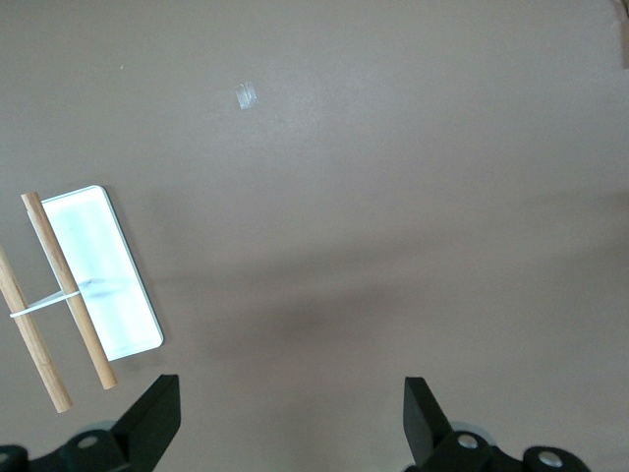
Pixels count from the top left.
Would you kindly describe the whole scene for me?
The camera looks at a plain, greyish surface with soft shadows and reflections, and parts of the gripper show along the bottom. On the left are a shiny white rectangular object and two wooden sticks joined by a thin white strip. A small, clear patch that looks like tape sits near the top, and most of the surface is empty.

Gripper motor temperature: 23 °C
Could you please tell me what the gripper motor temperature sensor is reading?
The gripper motor temperature is 23 °C.

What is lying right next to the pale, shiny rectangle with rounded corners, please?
A pair of wooden sticks

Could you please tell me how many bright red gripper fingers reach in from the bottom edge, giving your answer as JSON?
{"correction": "The gripper fingers are black, not bright red.", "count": 2}

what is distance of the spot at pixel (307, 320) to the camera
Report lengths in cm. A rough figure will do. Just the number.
55

